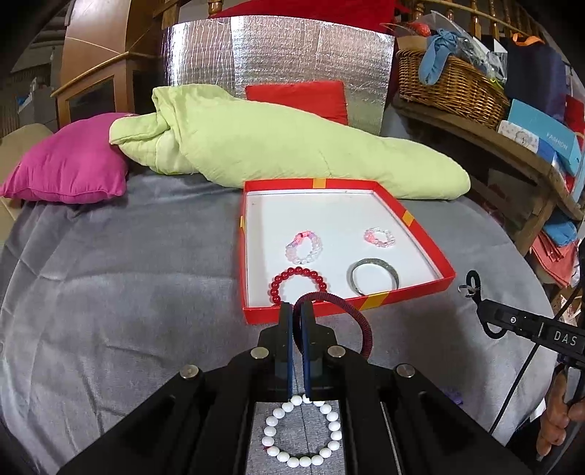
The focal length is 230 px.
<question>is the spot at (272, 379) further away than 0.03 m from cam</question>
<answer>Yes.</answer>
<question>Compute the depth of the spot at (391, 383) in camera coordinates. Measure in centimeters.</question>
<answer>6.4 cm.</answer>
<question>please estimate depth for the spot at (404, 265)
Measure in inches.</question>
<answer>11.0 in.</answer>
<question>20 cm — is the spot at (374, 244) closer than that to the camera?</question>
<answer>No.</answer>
